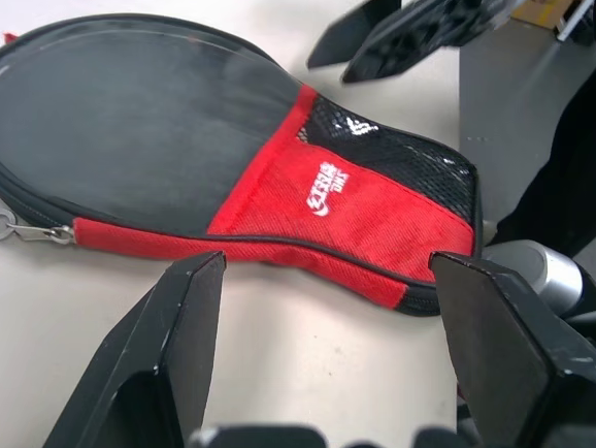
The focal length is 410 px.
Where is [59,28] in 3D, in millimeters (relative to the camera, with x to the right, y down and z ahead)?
(-139, -114, 234)

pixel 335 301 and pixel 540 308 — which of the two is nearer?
pixel 540 308

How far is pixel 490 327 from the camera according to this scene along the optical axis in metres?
0.076

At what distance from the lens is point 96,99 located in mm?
212

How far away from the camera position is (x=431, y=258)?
11.3 centimetres

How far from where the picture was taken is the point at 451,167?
0.223 m

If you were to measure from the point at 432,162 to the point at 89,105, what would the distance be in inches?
7.24

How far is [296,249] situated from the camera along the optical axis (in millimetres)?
177

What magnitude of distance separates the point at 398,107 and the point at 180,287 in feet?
0.831

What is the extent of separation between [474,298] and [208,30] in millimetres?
247

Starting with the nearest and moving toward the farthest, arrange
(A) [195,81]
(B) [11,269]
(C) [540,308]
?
(C) [540,308]
(B) [11,269]
(A) [195,81]

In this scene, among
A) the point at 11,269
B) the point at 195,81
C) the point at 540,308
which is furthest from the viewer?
the point at 195,81

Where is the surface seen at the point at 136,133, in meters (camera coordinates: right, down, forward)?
(-0.082, -0.046, 0.204)

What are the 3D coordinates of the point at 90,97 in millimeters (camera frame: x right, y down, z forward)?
(-109, -67, 211)

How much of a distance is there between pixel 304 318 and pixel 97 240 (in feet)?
0.310

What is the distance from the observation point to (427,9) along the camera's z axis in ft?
0.607

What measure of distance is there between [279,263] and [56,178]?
10.4 centimetres

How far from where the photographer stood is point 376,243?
18.5 cm

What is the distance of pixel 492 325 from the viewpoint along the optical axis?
7.5cm

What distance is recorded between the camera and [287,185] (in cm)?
19.8

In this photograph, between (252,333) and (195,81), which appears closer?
(252,333)

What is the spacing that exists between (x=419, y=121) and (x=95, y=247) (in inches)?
8.78

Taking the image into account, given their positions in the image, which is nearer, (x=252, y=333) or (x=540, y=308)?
(x=540, y=308)
